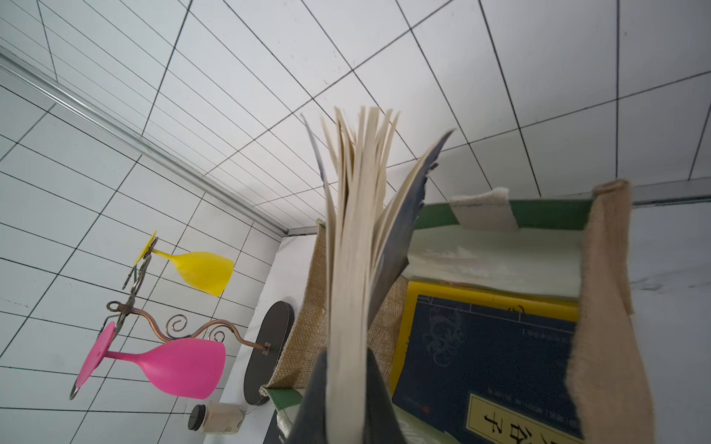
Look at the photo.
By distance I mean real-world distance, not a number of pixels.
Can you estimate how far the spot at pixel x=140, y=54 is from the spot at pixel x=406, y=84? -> Roughly 0.410 m
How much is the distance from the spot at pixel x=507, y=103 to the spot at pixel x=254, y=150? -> Roughly 0.443 m
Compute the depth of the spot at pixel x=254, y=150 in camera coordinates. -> Roughly 0.519 m
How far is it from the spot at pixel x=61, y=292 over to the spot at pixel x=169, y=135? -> Roughly 0.384 m
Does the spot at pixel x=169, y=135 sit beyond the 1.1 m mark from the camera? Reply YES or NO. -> NO
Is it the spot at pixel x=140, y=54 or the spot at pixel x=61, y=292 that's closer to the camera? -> The spot at pixel x=140, y=54
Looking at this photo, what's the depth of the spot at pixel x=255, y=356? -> Roughly 0.632 m
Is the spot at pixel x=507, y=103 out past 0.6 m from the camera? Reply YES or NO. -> NO
